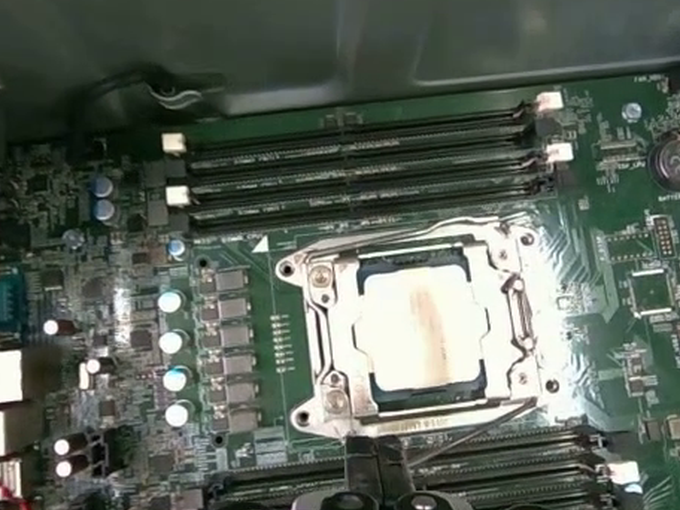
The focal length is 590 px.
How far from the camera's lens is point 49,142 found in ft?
0.766

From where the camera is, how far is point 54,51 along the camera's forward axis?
0.172m

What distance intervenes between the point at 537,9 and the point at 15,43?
0.157m

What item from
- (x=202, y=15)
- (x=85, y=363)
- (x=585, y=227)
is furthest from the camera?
(x=585, y=227)

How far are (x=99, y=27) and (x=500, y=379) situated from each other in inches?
7.01

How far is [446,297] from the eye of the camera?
0.222 metres

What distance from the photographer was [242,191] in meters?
0.228

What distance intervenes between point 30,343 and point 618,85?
255 mm

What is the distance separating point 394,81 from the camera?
226 mm

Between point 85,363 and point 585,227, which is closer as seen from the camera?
point 85,363

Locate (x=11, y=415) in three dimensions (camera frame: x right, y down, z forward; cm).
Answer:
(-11.0, 5.4, 19.8)

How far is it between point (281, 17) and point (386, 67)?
0.178ft

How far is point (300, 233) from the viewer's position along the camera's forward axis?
0.231 metres

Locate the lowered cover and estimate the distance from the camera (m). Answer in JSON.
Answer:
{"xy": [319, 351], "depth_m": 0.223}

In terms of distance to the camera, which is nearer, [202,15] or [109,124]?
[202,15]

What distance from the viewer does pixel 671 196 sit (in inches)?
9.31

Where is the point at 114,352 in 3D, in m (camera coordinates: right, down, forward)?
(-0.086, 0.037, 0.224)

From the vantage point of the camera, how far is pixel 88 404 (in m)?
0.222
